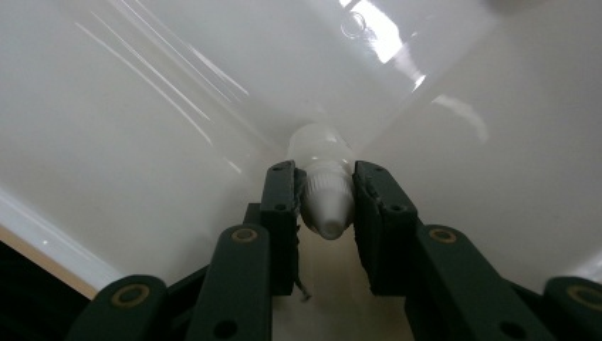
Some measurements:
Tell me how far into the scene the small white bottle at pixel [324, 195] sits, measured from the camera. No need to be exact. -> Approximately 9cm.
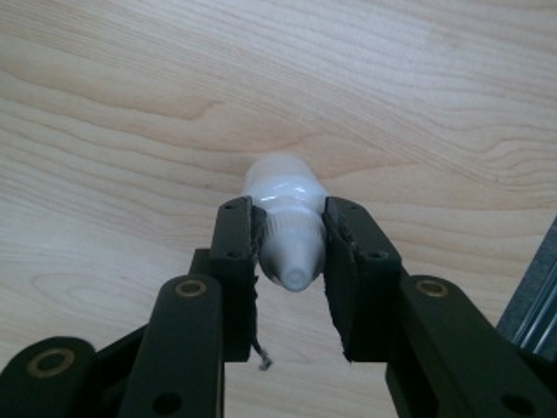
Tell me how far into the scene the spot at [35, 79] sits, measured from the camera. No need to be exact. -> Approximately 18cm.
